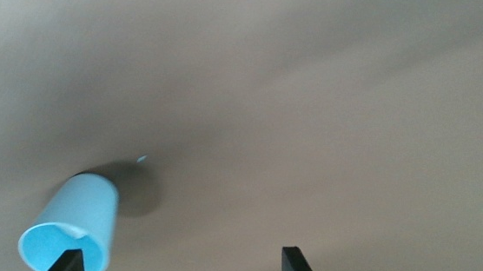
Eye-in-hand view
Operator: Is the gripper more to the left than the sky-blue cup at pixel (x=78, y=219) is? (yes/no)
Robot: no
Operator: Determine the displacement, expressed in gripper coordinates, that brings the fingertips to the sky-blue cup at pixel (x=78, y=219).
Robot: left by 0.089 meters / down by 0.022 meters / forward by 0.099 meters
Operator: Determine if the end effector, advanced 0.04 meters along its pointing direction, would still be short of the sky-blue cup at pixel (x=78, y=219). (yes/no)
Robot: yes
